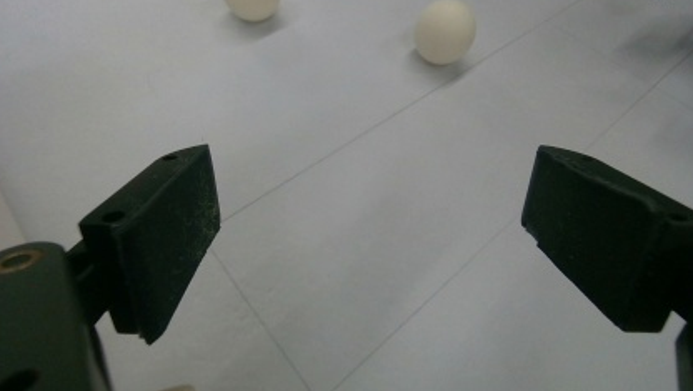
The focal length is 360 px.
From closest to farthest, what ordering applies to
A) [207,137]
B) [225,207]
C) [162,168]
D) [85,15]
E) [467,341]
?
[162,168] → [467,341] → [225,207] → [207,137] → [85,15]

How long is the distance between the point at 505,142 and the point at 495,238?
0.068 metres

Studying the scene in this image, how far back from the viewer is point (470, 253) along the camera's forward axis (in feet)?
0.594

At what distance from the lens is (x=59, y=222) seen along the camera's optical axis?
170 millimetres

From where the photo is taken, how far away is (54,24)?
244 mm

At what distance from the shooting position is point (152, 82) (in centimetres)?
22.3

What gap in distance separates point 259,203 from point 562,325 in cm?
15.7

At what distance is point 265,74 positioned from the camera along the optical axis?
0.767 feet

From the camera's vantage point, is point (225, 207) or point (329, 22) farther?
point (329, 22)

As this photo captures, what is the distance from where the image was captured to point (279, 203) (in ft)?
0.611

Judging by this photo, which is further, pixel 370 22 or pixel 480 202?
pixel 370 22

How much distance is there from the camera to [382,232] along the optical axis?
18.3 centimetres

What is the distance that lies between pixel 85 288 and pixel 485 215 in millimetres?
177

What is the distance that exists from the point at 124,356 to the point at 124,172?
9.2 cm

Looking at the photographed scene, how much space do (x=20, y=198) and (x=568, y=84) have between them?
1.100 ft

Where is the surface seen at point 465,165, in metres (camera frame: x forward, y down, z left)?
(0.209, -0.017, -0.069)

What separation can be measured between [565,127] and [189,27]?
0.865 feet

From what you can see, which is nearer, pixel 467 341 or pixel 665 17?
pixel 467 341

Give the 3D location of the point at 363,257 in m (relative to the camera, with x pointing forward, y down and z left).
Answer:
(0.175, 0.030, -0.009)

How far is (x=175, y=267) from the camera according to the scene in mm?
77

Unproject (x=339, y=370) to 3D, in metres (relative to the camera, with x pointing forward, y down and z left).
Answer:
(0.149, 0.072, 0.003)

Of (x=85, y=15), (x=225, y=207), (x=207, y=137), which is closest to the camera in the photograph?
(x=225, y=207)

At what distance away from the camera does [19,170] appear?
183mm
